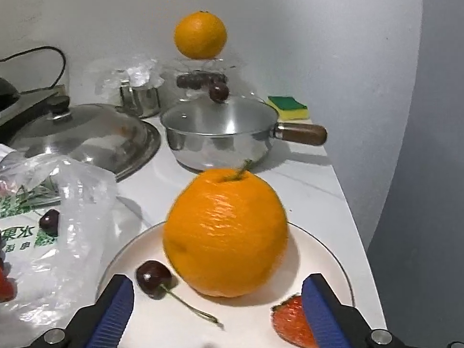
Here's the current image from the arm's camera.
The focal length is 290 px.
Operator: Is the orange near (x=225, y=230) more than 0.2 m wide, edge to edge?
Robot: nope
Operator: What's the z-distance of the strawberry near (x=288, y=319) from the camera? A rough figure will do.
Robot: 0.17 m
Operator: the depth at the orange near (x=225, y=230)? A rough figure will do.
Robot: 0.18 m
